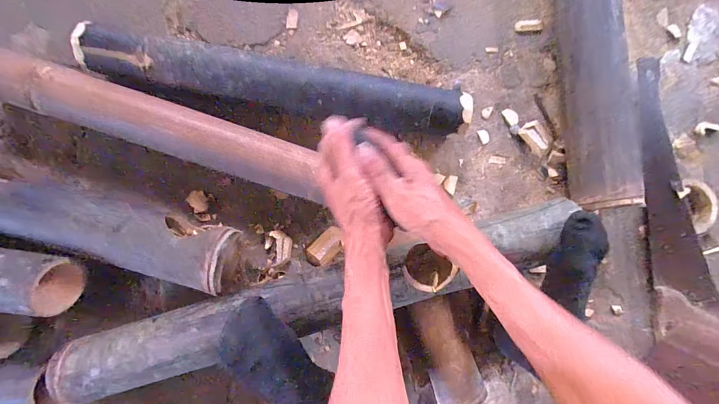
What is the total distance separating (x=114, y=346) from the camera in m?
0.383

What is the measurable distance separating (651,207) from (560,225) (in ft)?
0.747

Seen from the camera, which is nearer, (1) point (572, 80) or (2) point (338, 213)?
(2) point (338, 213)

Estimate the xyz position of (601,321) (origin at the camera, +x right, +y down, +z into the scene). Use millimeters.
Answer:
(372, 184, 497)

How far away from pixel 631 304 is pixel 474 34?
0.489 metres

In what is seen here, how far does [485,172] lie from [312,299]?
1.084ft

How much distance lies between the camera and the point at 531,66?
528 millimetres

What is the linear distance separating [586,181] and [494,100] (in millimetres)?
180

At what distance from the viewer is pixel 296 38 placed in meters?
0.512

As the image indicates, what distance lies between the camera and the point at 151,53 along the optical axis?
1.380 feet

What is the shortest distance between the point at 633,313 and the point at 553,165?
253 mm

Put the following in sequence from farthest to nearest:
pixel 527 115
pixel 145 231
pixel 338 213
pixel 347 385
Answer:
pixel 527 115 → pixel 145 231 → pixel 338 213 → pixel 347 385

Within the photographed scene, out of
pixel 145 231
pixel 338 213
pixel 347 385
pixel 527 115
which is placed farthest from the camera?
pixel 527 115

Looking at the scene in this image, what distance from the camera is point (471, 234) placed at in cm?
28.8

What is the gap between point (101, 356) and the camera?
381 millimetres

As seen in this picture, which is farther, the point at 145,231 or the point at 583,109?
the point at 583,109

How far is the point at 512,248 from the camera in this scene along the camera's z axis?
39.5 cm

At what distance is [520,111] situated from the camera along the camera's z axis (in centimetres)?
52.2

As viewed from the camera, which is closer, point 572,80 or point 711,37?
point 572,80

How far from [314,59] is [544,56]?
1.219 feet

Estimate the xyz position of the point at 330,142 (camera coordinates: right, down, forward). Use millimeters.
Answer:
(-29, -59, 323)

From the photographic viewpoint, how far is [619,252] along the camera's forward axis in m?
0.507

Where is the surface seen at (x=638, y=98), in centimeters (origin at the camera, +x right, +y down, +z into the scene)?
(42.4, -15.8, 49.3)
